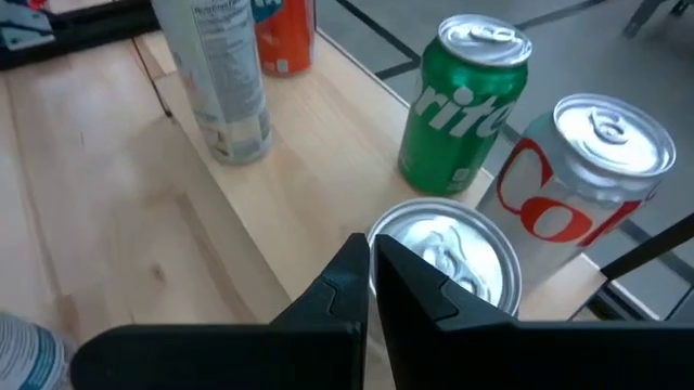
1. Report the depth value at the spot at pixel column 159, row 369. No need to be exact.
0.03 metres
2. Tell me the distance from the viewpoint to the spot at pixel column 678, row 125. No need to be exact.
1.69 metres
3. Would you say the spot at pixel column 439, row 73 sits under 0.44 metres away from the camera?
yep
4. Guess how far the spot at pixel column 609, row 186 is from the lens. No need to be exact.
0.15 metres
5. Range to the spot at pixel column 260, row 186? No need to be exact.
0.29 metres
